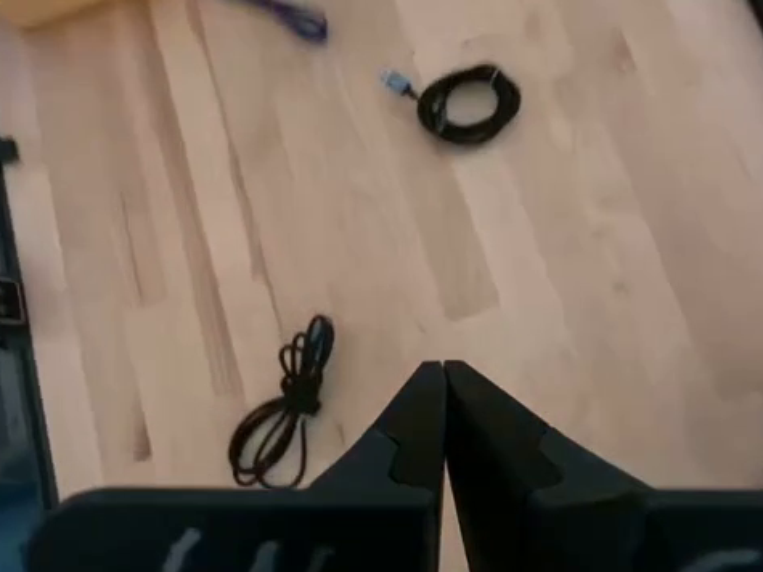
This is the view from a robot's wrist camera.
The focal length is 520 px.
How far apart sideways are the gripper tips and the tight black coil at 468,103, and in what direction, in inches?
Right 2.3 inches.

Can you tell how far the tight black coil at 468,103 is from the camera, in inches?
18.4 inches.

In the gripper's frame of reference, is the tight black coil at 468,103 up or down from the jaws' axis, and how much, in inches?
Up 2.0 inches.

